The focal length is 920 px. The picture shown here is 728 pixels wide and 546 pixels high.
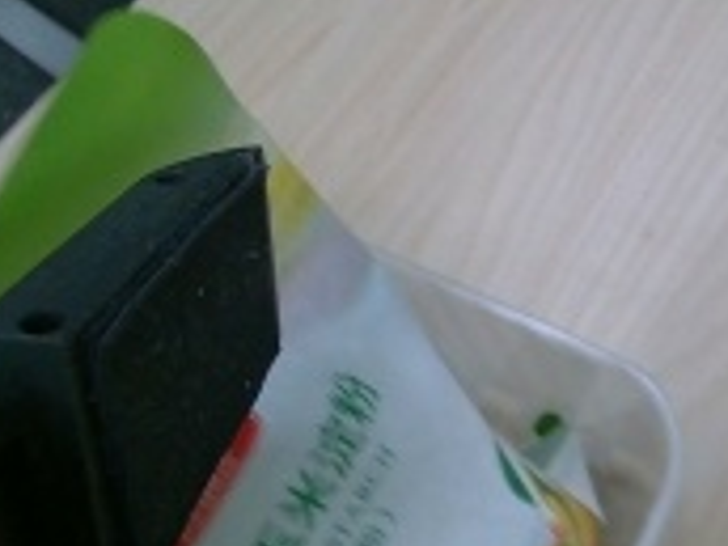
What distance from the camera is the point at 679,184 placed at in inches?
12.98

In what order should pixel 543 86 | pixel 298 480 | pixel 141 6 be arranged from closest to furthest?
pixel 298 480 < pixel 543 86 < pixel 141 6

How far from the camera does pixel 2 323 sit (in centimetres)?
7.6

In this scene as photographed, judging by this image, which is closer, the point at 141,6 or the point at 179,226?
the point at 179,226

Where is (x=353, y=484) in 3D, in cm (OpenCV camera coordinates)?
(-0.1, 4.6, 20.9)

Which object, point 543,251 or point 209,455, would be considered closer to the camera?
point 209,455

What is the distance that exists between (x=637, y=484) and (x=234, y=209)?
0.233 m

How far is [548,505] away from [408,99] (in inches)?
8.44

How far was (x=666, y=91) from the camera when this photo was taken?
1.145ft

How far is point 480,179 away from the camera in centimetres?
36.8

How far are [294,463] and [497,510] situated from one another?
2.26 inches

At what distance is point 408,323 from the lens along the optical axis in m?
0.218

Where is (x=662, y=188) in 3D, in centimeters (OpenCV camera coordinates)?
(11.2, -3.1, 33.2)

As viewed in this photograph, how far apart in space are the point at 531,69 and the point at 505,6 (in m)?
0.040

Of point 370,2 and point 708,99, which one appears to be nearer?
point 708,99

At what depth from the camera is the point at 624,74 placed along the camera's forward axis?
361 millimetres

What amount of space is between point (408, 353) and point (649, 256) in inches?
5.60

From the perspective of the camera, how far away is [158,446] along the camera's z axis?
3.30 inches

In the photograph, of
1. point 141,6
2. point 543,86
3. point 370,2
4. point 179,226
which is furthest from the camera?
point 141,6

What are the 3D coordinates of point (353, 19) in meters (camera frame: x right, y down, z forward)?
(-0.004, -0.120, 0.436)

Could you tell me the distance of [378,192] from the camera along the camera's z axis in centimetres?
38.6

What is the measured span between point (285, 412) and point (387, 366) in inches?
1.07

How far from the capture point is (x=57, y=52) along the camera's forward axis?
1577 mm
